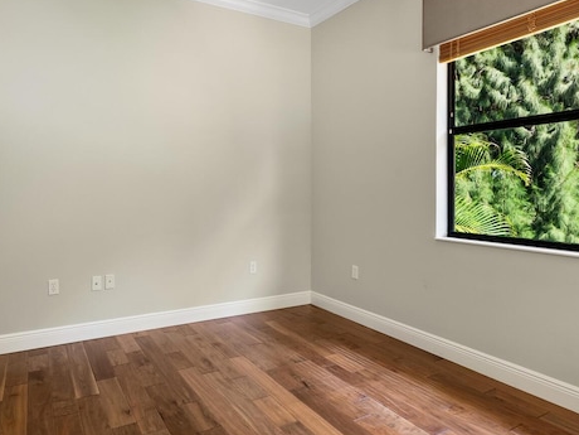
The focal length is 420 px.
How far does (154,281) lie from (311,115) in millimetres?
2141

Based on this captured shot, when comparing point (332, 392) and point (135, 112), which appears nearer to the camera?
point (332, 392)

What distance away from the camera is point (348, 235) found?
374 cm

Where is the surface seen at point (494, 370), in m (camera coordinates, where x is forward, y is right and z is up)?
(2.67, 1.21, -0.90)

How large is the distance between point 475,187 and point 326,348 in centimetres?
151

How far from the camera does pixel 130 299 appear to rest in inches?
130

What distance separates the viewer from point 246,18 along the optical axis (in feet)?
12.1

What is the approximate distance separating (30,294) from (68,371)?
0.67 metres

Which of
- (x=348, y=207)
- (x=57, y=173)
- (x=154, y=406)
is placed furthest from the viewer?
(x=348, y=207)

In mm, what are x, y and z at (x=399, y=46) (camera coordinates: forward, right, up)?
(3116, 823, 1288)

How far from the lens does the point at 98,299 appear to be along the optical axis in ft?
10.4

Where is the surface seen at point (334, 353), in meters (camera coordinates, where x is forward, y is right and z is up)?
(3.02, 0.30, -0.93)

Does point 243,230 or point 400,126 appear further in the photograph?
point 243,230

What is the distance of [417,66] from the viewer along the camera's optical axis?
3.00 meters

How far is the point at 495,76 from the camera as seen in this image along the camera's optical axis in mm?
2703

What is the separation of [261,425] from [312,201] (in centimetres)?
237

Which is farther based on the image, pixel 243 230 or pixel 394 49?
pixel 243 230

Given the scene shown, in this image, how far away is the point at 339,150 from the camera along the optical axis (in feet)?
12.4

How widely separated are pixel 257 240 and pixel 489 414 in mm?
2220

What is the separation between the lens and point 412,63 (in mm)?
3033

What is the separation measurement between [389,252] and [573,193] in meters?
1.29

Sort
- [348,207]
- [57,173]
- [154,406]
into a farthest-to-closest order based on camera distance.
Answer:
[348,207] > [57,173] > [154,406]

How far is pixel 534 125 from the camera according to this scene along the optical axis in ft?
8.19
